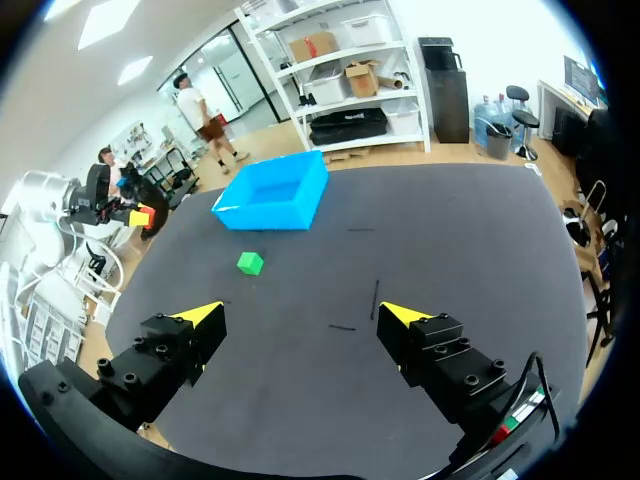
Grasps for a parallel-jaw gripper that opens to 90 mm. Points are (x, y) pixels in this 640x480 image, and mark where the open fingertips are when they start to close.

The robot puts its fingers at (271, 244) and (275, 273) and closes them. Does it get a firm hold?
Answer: No

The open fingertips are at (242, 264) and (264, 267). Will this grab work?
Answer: Yes

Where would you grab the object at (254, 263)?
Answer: [[247, 282], [259, 251]]

